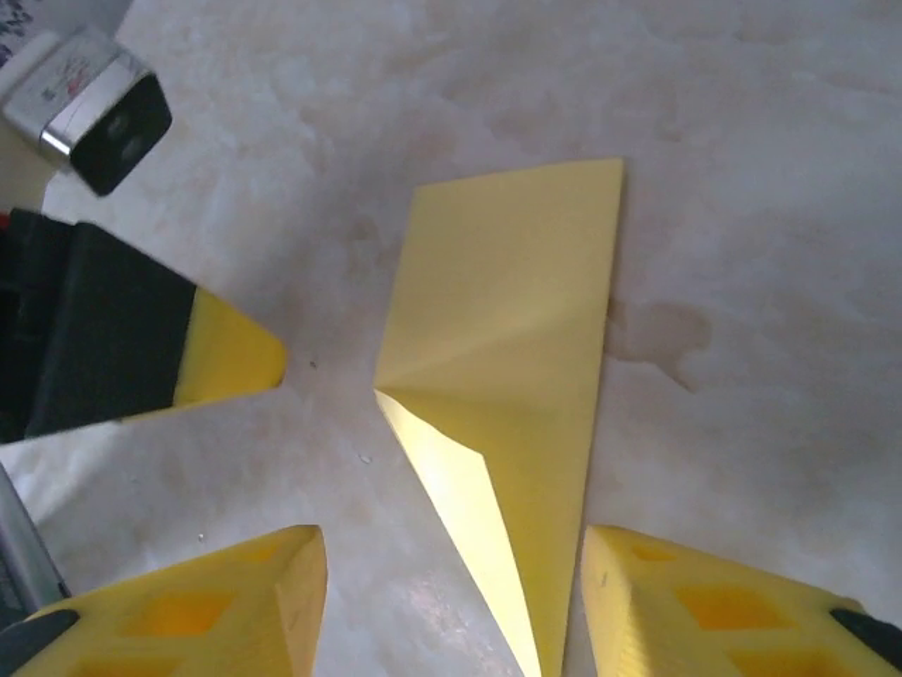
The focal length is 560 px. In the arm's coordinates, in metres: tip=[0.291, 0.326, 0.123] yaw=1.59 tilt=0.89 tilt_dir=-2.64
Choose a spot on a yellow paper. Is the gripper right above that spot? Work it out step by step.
Yellow paper: at (489, 360)
Where the gripper would land: (615, 536)
Error right in the picture ~ -0.044 m
Error up in the picture ~ 0.067 m
Picture right, in the arm's axes = (cos(yaw), sin(yaw)) = (cos(1.59), sin(1.59)) = (-0.019, 1.000)
Picture up, in the arm's axes = (-sin(yaw), cos(yaw)) = (-1.000, -0.019)
Move = error right * picture right + error up * picture up = -0.044 * (-0.019, 1.000) + 0.067 * (-1.000, -0.019) = (-0.066, -0.045) m
New position = tip + move = (0.291, 0.326) + (-0.066, -0.045) = (0.225, 0.281) m
Length of the move = sqrt((-0.066)**2 + (-0.045)**2) = 0.080 m
Lined up (within 0.02 m)? 0.080 >= 0.02, so no
